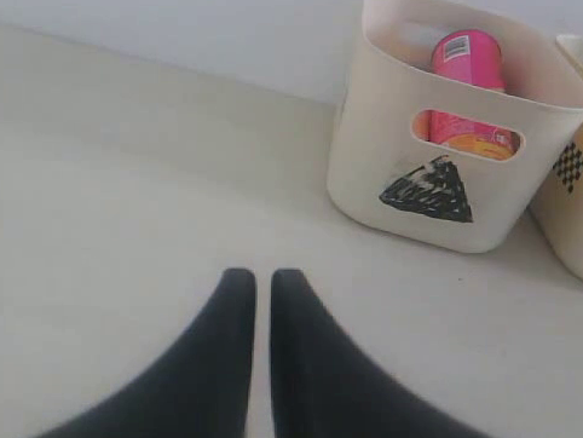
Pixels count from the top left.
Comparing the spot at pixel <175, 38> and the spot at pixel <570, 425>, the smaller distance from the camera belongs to the spot at pixel <570, 425>.
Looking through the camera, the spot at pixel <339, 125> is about 52.2 cm away.
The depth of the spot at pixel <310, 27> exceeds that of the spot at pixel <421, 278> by 17.8 cm.
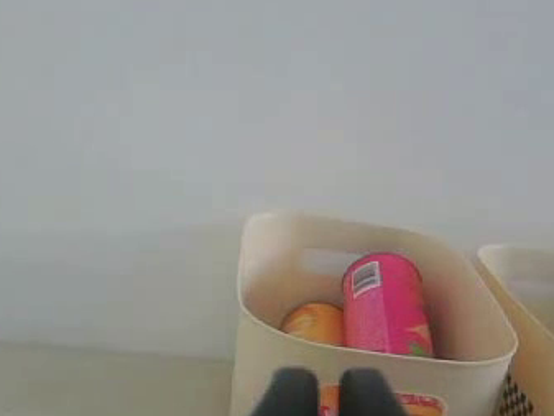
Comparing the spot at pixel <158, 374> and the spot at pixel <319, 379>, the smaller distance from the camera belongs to the spot at pixel <319, 379>.
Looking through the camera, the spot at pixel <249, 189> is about 67.0 cm away.
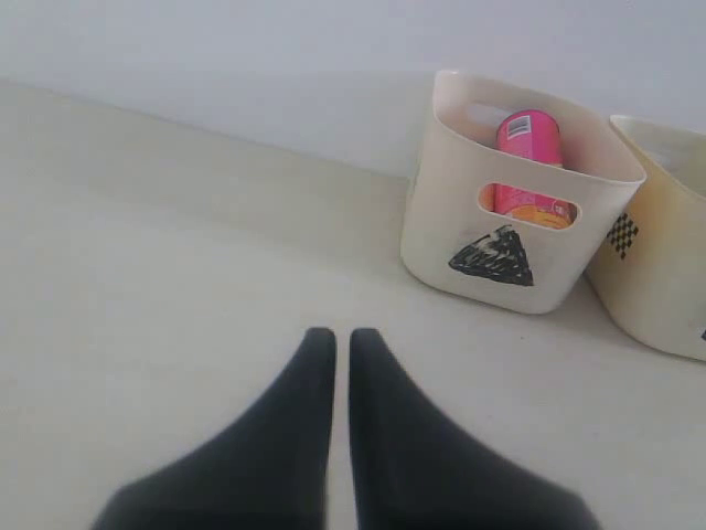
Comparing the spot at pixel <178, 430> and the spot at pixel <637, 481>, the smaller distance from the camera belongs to the spot at pixel <178, 430>.
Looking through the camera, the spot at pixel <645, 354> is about 48.0 cm away.
